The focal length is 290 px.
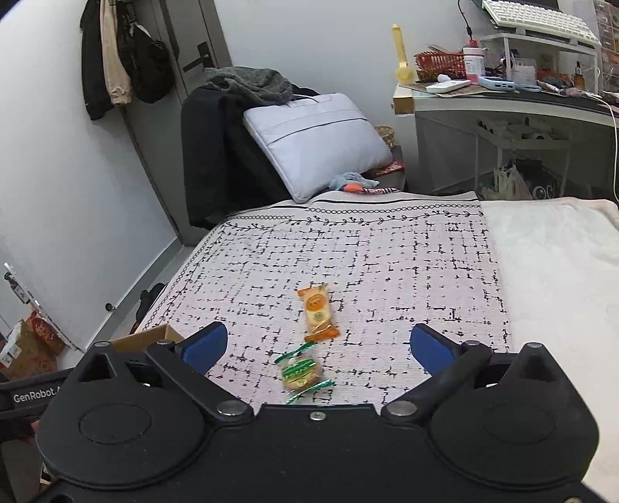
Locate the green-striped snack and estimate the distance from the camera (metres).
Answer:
(302, 373), 0.326 metres

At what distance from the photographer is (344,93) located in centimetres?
88.5

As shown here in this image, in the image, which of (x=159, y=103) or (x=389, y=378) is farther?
(x=159, y=103)

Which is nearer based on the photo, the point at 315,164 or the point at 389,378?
the point at 389,378

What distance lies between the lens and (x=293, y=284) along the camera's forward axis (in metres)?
0.481

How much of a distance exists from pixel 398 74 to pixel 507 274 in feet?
1.919

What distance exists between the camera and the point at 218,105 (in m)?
0.584

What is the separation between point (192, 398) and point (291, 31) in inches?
42.90

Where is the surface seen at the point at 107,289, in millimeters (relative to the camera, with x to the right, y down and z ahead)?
(-1075, 178, 1186)

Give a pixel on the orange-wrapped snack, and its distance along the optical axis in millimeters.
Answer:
(317, 311), 397 millimeters

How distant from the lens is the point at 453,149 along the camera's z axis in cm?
86.9

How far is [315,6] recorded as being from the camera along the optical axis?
0.701 m

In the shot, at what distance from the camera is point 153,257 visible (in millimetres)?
1485

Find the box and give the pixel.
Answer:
(149, 337)

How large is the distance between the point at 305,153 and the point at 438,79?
37.7cm

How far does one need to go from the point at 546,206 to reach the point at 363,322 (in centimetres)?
46.3

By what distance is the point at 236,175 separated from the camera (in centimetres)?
66.7

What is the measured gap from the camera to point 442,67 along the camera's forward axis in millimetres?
637

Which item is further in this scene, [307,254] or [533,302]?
[307,254]

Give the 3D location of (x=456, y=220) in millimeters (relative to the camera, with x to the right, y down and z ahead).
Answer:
(255, -63, 489)
